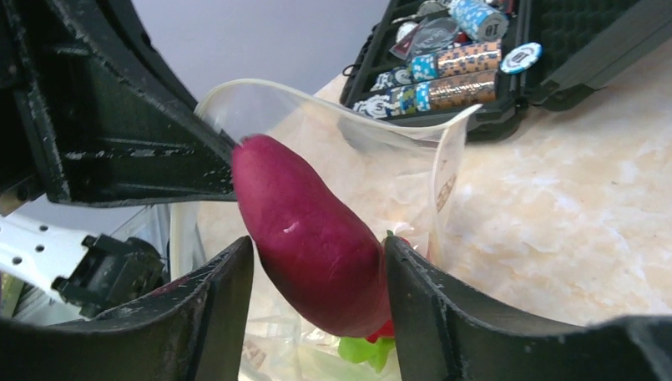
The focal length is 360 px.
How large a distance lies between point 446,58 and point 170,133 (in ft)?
1.184

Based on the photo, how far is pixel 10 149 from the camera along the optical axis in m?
0.129

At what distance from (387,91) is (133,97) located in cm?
34.2

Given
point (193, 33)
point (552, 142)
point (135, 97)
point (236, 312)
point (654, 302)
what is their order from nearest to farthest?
point (236, 312) < point (135, 97) < point (654, 302) < point (552, 142) < point (193, 33)

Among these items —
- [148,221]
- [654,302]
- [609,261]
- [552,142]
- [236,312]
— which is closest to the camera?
[236,312]

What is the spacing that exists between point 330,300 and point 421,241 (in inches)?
9.66

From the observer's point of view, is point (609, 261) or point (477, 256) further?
point (477, 256)

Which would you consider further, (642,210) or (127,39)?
(642,210)

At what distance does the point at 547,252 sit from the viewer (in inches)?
12.08

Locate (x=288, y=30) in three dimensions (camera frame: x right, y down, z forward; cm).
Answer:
(-8.3, -27.9, 62.9)

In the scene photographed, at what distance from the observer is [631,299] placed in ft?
0.857

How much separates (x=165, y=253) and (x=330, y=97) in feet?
1.209

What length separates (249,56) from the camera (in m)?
0.623

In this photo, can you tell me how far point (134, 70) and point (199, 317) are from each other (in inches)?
4.03

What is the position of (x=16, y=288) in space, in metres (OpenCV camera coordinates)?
(-0.637, 0.195, 0.697)

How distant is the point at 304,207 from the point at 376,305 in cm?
5.4

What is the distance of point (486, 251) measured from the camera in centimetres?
33.3

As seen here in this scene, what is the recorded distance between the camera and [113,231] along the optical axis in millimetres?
676

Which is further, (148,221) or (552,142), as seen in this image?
(148,221)

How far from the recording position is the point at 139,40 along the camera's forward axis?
14.6 centimetres

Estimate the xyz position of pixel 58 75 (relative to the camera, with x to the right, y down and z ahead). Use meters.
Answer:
(-0.100, -0.042, 0.128)

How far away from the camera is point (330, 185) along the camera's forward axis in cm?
48.5

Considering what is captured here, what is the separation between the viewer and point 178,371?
69 mm
